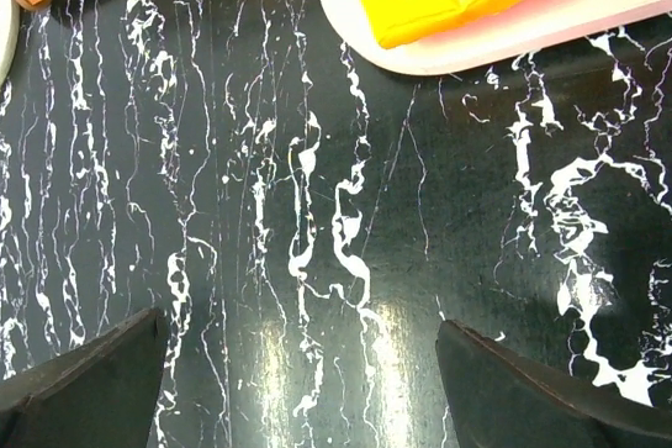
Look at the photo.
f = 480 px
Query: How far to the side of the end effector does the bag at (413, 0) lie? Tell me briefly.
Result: Probably 54 mm to the right.
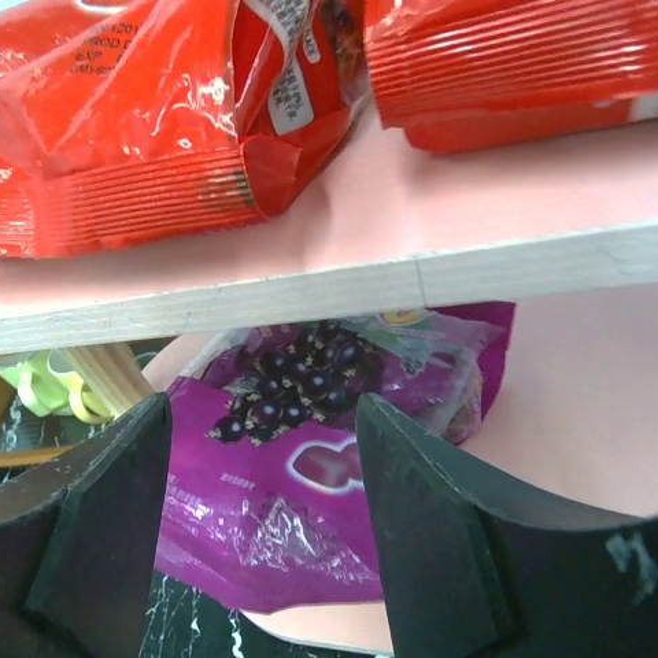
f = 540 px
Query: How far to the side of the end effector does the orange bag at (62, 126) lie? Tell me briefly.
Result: Probably 43 mm to the left.
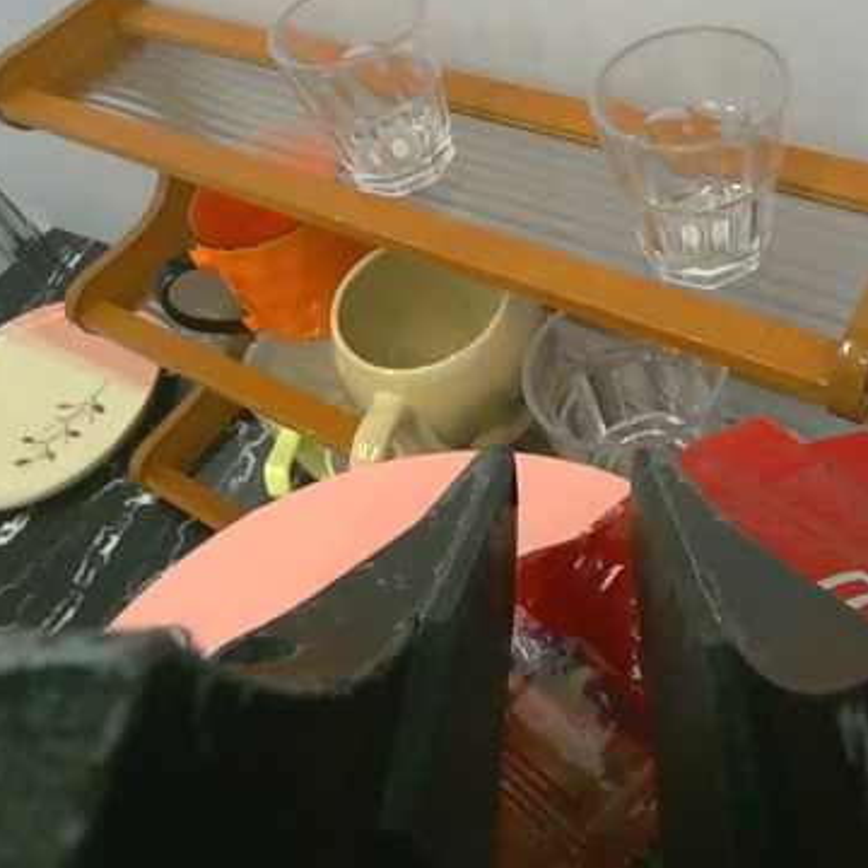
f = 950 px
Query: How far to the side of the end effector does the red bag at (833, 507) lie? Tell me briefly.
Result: Probably 44 mm to the right.
